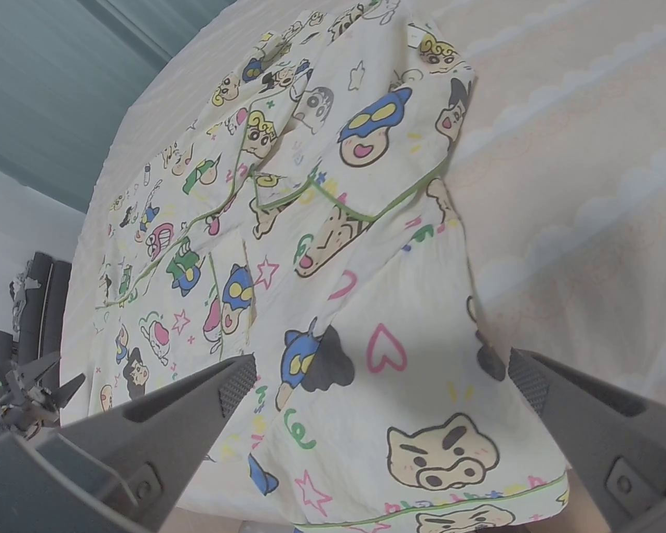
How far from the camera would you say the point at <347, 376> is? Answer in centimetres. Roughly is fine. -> The point at <347, 376> sits about 13 cm away.
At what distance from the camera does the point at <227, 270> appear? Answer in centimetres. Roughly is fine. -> Somewhere near 21 cm.
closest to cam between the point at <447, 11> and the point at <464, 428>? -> The point at <464, 428> is nearer the lens.
